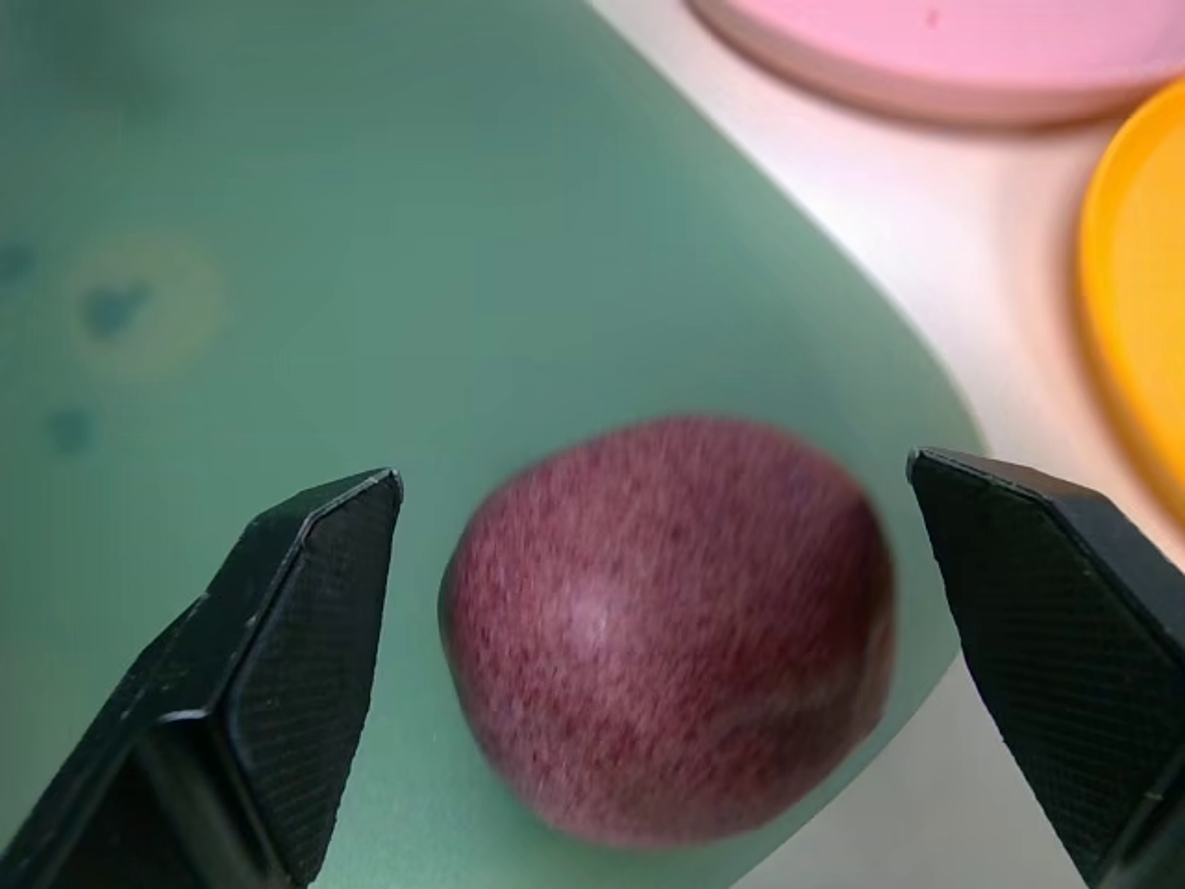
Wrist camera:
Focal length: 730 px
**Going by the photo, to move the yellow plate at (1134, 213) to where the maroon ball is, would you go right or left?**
Left

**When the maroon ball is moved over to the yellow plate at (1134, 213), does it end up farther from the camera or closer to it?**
Farther

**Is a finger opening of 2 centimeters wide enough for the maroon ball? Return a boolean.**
False

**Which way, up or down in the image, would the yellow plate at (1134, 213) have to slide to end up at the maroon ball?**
Down

